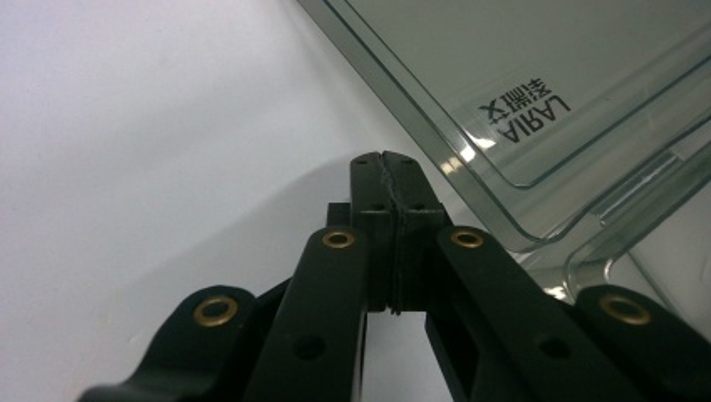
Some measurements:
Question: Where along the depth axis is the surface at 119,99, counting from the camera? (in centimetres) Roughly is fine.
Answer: 11

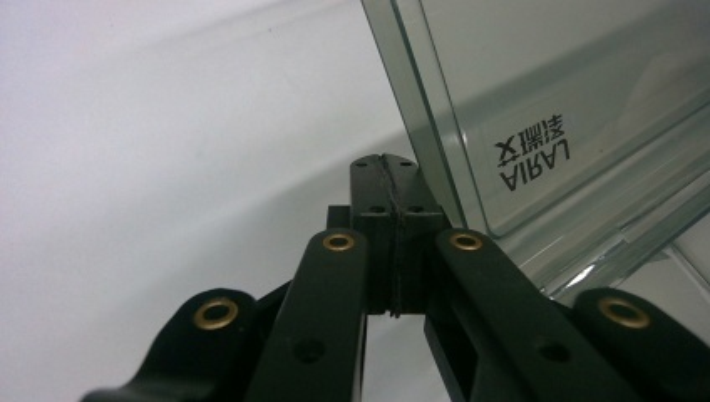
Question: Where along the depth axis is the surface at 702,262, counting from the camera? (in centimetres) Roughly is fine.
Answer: 14

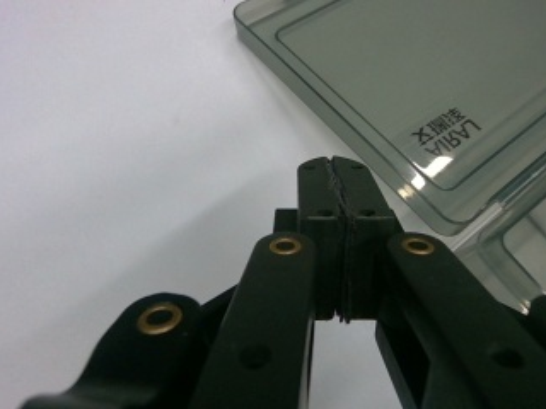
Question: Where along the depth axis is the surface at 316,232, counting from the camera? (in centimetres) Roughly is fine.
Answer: 9

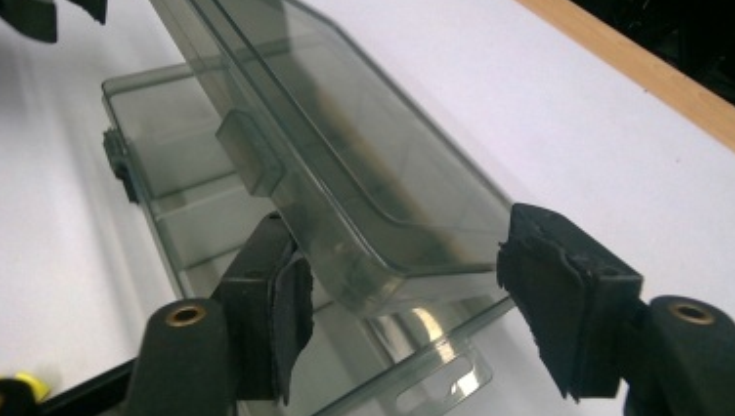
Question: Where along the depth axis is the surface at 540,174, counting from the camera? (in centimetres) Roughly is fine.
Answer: 27

